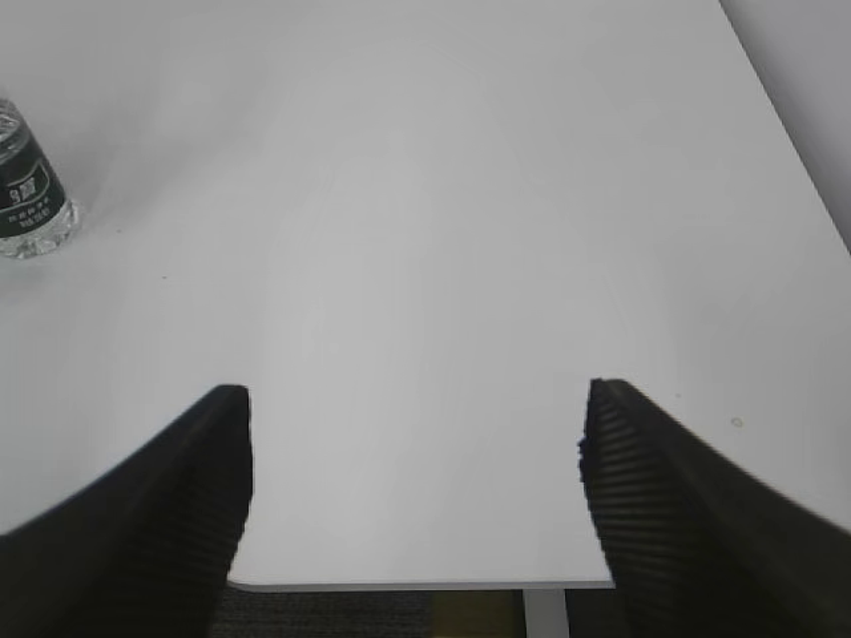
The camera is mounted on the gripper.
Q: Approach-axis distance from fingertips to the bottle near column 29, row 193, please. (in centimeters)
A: 30.6 centimeters.
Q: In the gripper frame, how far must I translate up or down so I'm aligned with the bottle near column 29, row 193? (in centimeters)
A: Down by 3.9 centimeters.
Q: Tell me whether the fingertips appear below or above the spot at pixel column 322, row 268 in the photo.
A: Below.
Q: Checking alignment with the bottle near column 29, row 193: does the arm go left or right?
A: Left.
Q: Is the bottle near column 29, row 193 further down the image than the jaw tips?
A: No.
